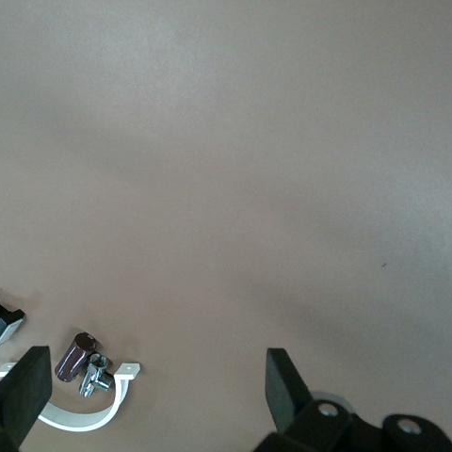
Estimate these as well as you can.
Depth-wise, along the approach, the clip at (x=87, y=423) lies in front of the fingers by 0.30 m.
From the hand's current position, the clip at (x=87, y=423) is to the left.
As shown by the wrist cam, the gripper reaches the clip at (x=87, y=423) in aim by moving down.
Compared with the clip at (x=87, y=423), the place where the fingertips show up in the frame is higher.
